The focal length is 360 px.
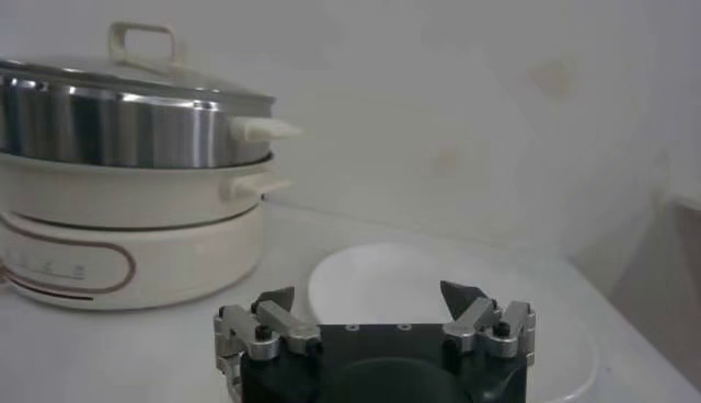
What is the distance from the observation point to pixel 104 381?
27.8cm

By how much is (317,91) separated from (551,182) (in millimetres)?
466

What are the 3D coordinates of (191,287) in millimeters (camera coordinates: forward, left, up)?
(375, 169, -83)

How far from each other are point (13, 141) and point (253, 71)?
1.610 feet

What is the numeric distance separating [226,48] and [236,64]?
0.036 meters

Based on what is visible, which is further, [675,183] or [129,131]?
[675,183]

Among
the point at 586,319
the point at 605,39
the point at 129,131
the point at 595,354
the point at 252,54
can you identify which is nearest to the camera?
the point at 129,131

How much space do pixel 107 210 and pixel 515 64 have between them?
0.629m

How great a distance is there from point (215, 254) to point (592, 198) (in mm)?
636

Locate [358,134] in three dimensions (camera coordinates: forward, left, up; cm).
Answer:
(69.3, -1.0, 14.2)

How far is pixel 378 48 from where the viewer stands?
652mm

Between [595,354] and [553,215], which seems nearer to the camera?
[595,354]

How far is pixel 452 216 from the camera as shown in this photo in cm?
69.7

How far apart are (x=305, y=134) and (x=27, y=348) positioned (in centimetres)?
52.2

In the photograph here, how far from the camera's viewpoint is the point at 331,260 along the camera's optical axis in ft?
1.595

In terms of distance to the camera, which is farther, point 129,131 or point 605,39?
point 605,39

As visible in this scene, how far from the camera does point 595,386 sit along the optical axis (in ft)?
1.120

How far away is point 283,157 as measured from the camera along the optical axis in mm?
734

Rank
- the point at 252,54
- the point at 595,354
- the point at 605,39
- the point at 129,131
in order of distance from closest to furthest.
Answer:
the point at 129,131, the point at 595,354, the point at 605,39, the point at 252,54

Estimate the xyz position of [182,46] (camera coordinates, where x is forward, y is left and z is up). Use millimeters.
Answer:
(728, 347, 328)

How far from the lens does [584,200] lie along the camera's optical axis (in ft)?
2.123

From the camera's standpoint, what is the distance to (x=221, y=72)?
0.733m

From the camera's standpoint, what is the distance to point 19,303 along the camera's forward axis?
35.3 cm
